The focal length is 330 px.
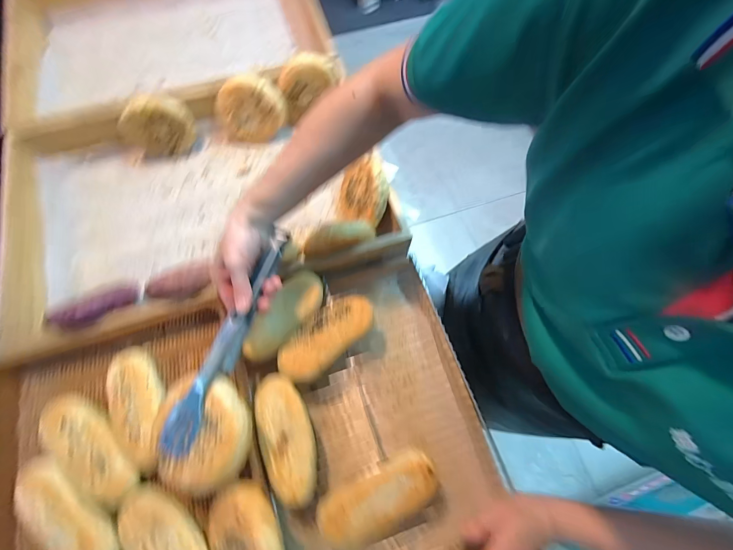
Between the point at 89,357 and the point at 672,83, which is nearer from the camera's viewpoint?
the point at 672,83

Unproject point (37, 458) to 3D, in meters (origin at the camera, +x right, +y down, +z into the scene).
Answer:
(-0.403, 0.225, 0.408)

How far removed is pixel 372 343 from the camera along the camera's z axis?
0.497 m

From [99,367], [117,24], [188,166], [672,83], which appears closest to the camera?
[672,83]

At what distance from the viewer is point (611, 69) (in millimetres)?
162

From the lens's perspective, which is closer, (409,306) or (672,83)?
(672,83)

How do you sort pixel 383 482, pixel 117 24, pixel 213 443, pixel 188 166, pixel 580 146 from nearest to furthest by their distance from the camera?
1. pixel 580 146
2. pixel 213 443
3. pixel 383 482
4. pixel 188 166
5. pixel 117 24

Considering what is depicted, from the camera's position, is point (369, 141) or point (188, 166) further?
point (188, 166)

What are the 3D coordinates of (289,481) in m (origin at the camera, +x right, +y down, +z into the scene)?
(-0.094, 0.254, 0.409)

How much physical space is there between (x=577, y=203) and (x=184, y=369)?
49.9 centimetres

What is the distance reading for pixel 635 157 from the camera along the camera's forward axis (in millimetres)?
173

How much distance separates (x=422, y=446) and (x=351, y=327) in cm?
20.0

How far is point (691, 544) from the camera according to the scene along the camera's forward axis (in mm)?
313

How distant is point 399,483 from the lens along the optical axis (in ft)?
1.320

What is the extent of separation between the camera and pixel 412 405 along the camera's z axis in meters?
0.500

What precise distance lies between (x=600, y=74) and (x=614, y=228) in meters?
0.083

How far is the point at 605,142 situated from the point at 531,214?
0.100 meters

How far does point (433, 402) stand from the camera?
1.637ft

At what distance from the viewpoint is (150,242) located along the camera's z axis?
0.596 metres

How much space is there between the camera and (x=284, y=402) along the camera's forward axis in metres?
0.445

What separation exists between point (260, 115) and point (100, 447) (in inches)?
22.46

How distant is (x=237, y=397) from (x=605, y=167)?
0.398 metres

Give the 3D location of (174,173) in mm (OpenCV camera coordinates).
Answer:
(-366, -194, 634)
